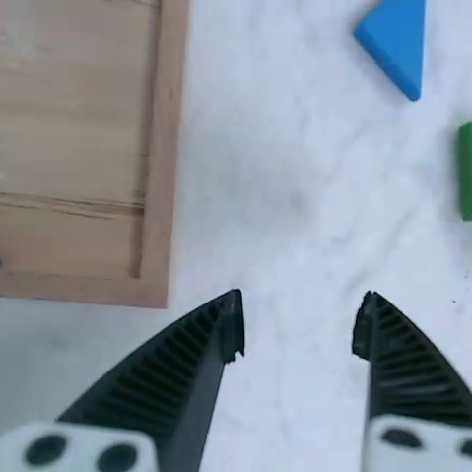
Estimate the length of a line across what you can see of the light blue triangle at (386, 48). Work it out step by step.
Physical span ≈ 2.1 cm
Opposite edges: (362, 47), (423, 50)
Apparent span = √((423 − 362)² + (50 − 47)²) = 61 px
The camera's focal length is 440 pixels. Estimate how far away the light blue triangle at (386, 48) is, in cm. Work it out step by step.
Distance from the camera = focal length × physical span ÷ apparent span = 440 × 2.1 ÷ 61 = 15.1 cm
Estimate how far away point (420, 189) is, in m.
0.165
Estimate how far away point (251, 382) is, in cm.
16.4
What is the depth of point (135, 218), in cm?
16.0
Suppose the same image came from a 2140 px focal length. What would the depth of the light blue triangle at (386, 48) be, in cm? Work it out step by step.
Distance from the camera = focal length × physical span ÷ apparent span = 2140 × 2.1 ÷ 61 = 73.7 cm
